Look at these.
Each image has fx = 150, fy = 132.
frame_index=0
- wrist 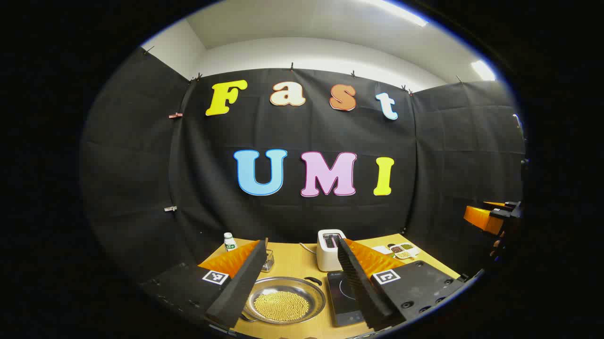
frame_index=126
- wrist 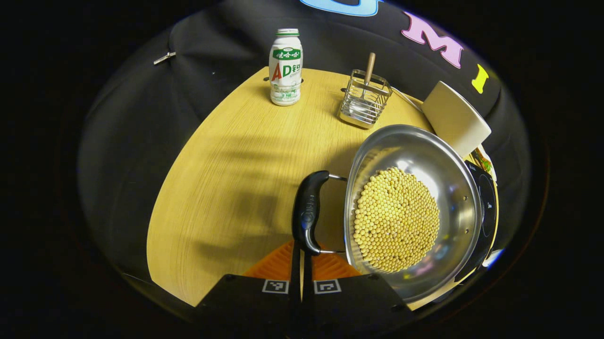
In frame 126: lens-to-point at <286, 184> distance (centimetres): 19.8
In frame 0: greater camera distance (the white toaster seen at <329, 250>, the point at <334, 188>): point at <334, 188>
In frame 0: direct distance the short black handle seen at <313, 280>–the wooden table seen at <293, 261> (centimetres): 18.8
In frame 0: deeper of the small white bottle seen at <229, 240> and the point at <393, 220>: point at <393, 220>
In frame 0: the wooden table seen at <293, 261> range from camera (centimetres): 65.8
